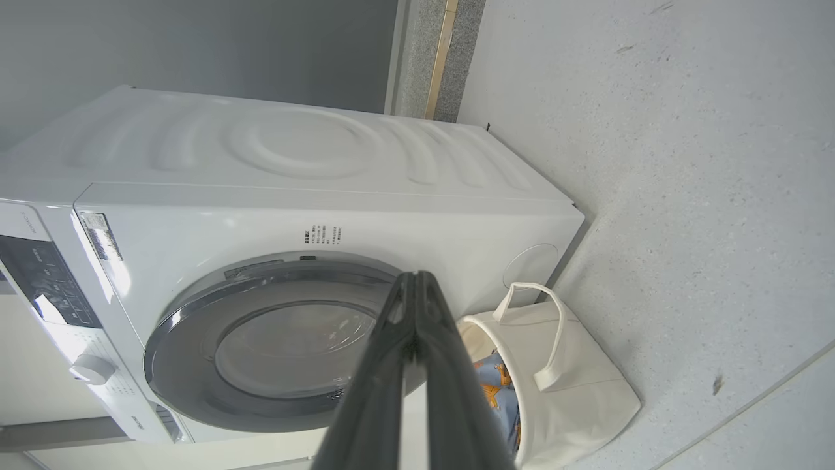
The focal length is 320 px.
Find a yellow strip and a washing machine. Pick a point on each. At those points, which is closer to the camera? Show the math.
Yellow strip: pixel (436, 89), depth ≈ 93.6 cm
Washing machine: pixel (218, 220), depth ≈ 38.8 cm
Comparison: 38.8 < 93.6
Closer to the camera: washing machine
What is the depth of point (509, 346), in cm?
48.7
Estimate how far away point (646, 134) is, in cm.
48.7
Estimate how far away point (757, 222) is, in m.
0.346
